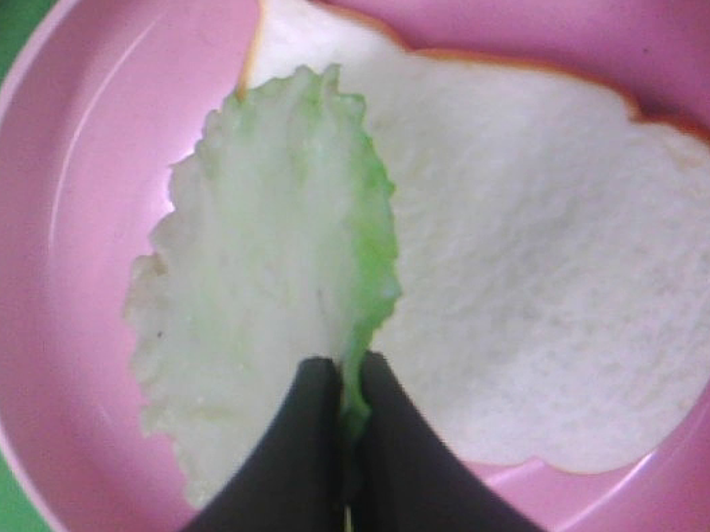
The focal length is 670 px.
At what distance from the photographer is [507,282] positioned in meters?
0.162

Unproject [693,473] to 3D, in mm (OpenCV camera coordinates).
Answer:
(87, 53, 182)

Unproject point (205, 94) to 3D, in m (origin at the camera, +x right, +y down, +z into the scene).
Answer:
(-0.039, -0.045, 0.172)

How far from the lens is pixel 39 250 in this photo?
0.579ft

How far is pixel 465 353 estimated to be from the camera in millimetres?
167

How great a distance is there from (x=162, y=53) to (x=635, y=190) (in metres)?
0.119

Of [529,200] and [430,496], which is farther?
[529,200]

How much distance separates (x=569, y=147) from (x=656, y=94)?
0.029m

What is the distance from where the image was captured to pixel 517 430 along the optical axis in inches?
6.77

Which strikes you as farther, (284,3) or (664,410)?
(664,410)

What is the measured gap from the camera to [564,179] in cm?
15.5

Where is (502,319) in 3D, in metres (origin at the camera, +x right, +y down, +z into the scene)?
(0.035, 0.013, 0.164)

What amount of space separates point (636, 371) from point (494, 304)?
0.126ft

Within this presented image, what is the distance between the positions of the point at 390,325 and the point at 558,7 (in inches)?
3.41

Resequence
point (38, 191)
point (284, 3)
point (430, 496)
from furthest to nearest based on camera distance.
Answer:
point (38, 191), point (284, 3), point (430, 496)

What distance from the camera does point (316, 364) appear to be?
114mm

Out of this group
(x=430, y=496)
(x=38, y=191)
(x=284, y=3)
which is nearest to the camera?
(x=430, y=496)

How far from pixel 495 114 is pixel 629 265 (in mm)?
47

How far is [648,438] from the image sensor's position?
6.85 inches

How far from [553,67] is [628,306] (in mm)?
59

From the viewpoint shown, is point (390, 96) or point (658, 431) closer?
point (390, 96)

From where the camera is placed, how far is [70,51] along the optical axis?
0.507 ft

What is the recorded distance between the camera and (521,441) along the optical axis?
0.173 m
